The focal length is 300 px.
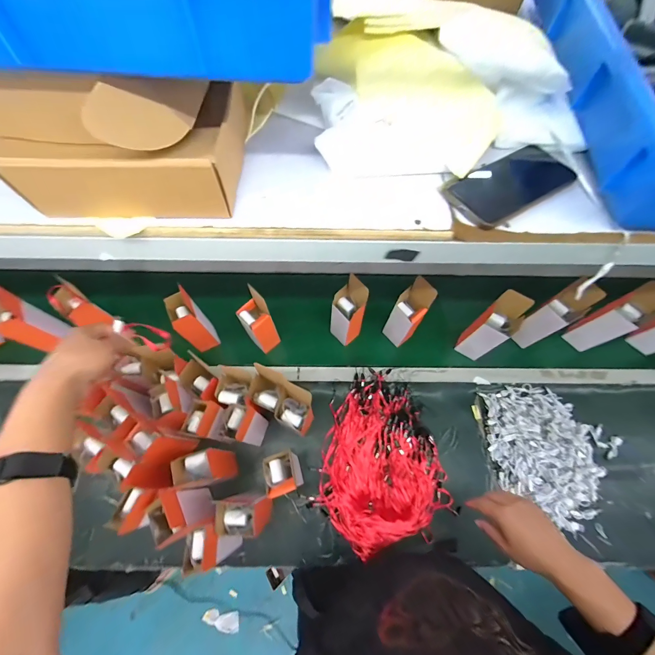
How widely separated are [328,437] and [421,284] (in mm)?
432

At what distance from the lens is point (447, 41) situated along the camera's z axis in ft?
1.310

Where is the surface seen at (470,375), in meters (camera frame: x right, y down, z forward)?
(0.380, 0.128, 0.807)

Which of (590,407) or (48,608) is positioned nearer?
(48,608)

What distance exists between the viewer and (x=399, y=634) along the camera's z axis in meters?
0.284

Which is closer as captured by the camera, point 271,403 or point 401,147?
point 401,147

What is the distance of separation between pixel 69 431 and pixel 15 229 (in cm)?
23.1

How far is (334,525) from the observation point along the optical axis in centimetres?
66.8

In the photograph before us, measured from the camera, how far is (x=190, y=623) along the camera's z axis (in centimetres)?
117.5

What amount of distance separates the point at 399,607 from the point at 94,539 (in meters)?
0.683

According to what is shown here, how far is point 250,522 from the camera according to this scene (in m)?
0.529

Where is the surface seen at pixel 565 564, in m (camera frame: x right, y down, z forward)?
(0.317, 0.316, 0.406)

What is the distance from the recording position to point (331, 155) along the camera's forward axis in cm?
36.3

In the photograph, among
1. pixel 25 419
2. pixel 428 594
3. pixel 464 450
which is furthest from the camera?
pixel 464 450

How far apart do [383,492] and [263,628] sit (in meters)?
1.011

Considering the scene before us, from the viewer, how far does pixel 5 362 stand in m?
0.852

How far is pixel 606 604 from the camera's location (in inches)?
14.48

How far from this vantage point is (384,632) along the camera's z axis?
29.3 centimetres

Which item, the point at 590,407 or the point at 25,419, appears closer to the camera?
the point at 25,419

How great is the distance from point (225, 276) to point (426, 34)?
0.768 m

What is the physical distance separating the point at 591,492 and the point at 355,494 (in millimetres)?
511

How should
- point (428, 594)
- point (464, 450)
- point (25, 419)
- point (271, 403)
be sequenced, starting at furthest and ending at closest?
point (464, 450)
point (271, 403)
point (428, 594)
point (25, 419)

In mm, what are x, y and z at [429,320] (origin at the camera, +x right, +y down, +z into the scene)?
(291, -21, 871)
